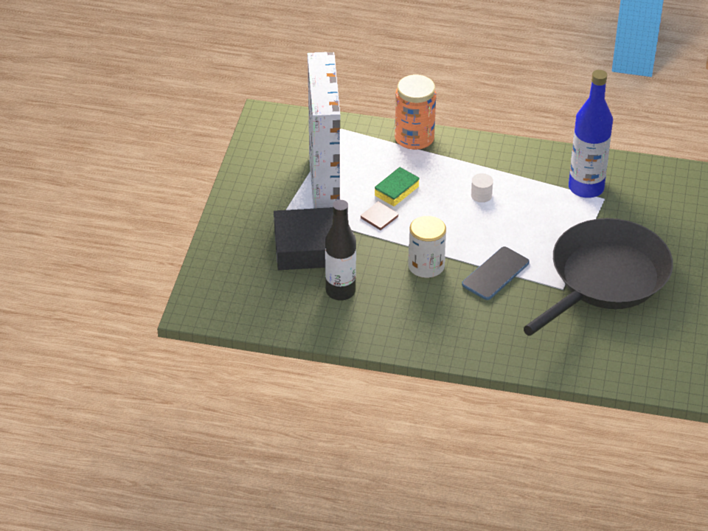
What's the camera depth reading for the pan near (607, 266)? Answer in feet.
12.7
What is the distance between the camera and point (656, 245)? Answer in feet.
12.7
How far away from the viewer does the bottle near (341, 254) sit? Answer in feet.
12.2
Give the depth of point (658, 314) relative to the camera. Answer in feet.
12.4
